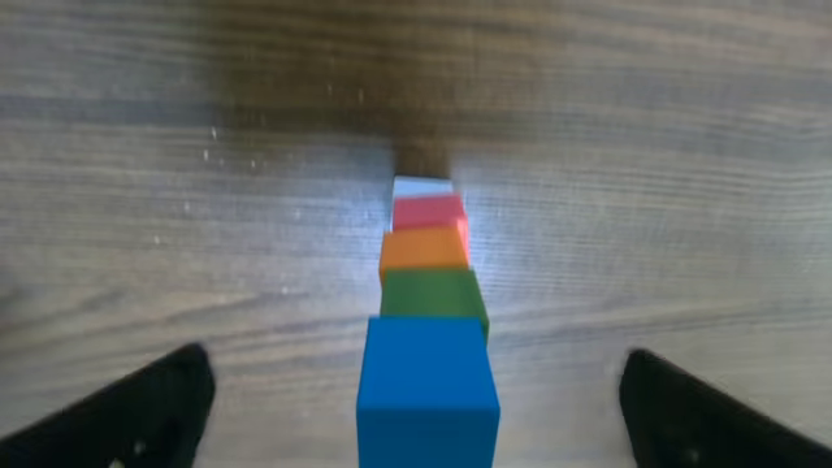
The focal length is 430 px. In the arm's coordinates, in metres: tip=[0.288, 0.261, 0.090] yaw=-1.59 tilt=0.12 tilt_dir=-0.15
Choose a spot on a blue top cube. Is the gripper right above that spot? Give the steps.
Blue top cube: at (429, 389)
Spot straight below the gripper: (415, 369)
Offset right in the image ≈ 0.003 m
Offset up in the image ≈ 0.012 m (measured parallel to the ground, though from here the point appears below the landing spot)
Image right, in the arm's axes = (cos(yaw), sin(yaw)) = (cos(-1.59), sin(-1.59)) = (-0.019, -1.000)
Image up, in the arm's axes = (-sin(yaw), cos(yaw)) = (1.000, -0.019)
Move = offset right × image right + offset up × image up = 0.003 × (-0.019, -1.000) + 0.012 × (1.000, -0.019) = (0.012, -0.003) m
Goal = tip + move = (0.288, 0.261) + (0.012, -0.003) = (0.300, 0.258) m
Distance to move = √(0.012² + (-0.003)²) = 0.012 m
Lined up (within 0.02 m)? 0.012 < 0.02, so yes
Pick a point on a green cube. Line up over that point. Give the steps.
Green cube: at (433, 293)
Spot straight below the gripper: (415, 369)
Offset right in the image ≈ 0.005 m
Offset up in the image ≈ 0.011 m
Image right, in the arm's axes = (cos(yaw), sin(yaw)) = (cos(-1.59), sin(-1.59)) = (-0.019, -1.000)
Image up, in the arm's axes = (-sin(yaw), cos(yaw)) = (1.000, -0.019)
Move = offset right × image right + offset up × image up = 0.005 × (-0.019, -1.000) + 0.011 × (1.000, -0.019) = (0.011, -0.005) m
Goal = tip + move = (0.288, 0.261) + (0.011, -0.005) = (0.299, 0.256) m
Distance to move = √(0.011² + (-0.005)²) = 0.012 m
Already lined up (within 0.02 m)? 0.012 < 0.02, so yes
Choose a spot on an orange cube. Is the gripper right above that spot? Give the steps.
Orange cube: at (423, 247)
Spot straight below the gripper: (415, 369)
Offset right in the image ≈ 0.002 m
Offset up in the image ≈ 0.015 m
Image right, in the arm's axes = (cos(yaw), sin(yaw)) = (cos(-1.59), sin(-1.59)) = (-0.019, -1.000)
Image up, in the arm's axes = (-sin(yaw), cos(yaw)) = (1.000, -0.019)
Move = offset right × image right + offset up × image up = 0.002 × (-0.019, -1.000) + 0.015 × (1.000, -0.019) = (0.015, -0.002) m
Goal = tip + move = (0.288, 0.261) + (0.015, -0.002) = (0.303, 0.259) m
Distance to move = √(0.015² + (-0.002)²) = 0.015 m
Lined up (within 0.02 m)? 0.015 < 0.02, so yes
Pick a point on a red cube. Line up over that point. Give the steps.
Red cube: at (429, 212)
Spot straight below the gripper: (415, 369)
Offset right in the image ≈ 0.005 m
Offset up in the image ≈ 0.019 m
Image right, in the arm's axes = (cos(yaw), sin(yaw)) = (cos(-1.59), sin(-1.59)) = (-0.019, -1.000)
Image up, in the arm's axes = (-sin(yaw), cos(yaw)) = (1.000, -0.019)
Move = offset right × image right + offset up × image up = 0.005 × (-0.019, -1.000) + 0.019 × (1.000, -0.019) = (0.019, -0.005) m
Goal = tip + move = (0.288, 0.261) + (0.019, -0.005) = (0.307, 0.256) m
Distance to move = √(0.019² + (-0.005)²) = 0.01965 m
Already lined up (within 0.02 m)? 0.01965 < 0.02, so yes
